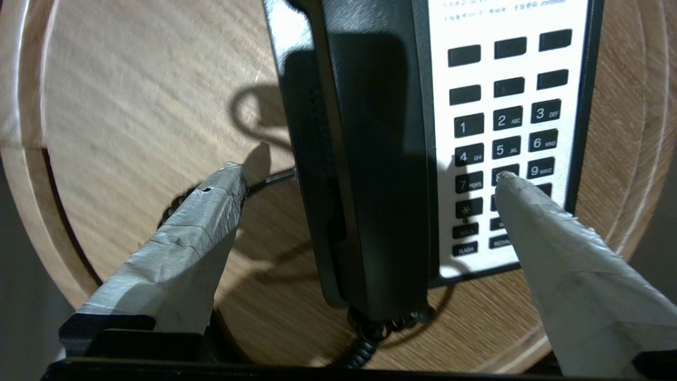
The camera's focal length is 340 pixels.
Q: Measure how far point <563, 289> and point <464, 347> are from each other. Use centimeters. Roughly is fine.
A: roughly 20 cm
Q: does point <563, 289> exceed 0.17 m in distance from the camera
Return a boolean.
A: false
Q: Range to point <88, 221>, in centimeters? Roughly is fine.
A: I'd say 20 cm.
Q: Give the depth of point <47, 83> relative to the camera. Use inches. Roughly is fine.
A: I'd say 7 in.
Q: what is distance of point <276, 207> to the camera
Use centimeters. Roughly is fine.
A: Close to 22 cm.
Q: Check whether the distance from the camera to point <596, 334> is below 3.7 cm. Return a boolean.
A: false
